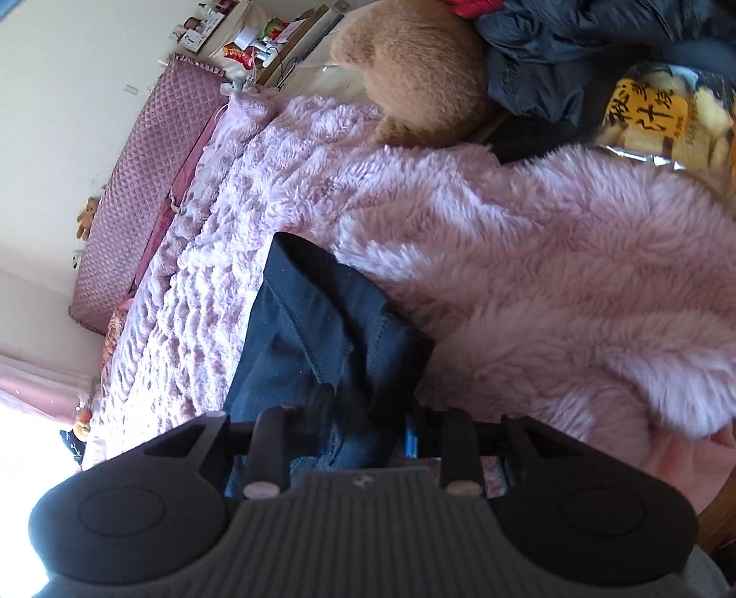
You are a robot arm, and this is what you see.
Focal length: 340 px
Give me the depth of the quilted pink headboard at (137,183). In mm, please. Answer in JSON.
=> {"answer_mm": 1670}
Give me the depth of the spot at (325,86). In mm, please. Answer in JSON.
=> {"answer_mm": 667}
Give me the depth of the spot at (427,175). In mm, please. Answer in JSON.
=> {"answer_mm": 215}
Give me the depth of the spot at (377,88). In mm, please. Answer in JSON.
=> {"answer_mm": 265}
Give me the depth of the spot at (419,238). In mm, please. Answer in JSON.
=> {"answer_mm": 200}
